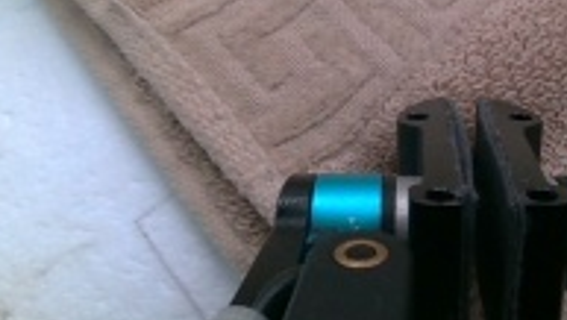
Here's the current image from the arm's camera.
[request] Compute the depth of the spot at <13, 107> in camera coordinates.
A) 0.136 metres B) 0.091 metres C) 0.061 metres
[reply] A)
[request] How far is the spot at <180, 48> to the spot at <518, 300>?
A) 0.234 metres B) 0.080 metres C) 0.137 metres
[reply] B)
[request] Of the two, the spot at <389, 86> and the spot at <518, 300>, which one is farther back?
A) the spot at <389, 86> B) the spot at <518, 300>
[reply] A)
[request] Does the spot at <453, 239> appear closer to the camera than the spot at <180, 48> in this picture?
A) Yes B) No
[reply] A)
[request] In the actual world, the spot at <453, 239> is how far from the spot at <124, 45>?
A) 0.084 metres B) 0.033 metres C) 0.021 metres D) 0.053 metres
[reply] A)
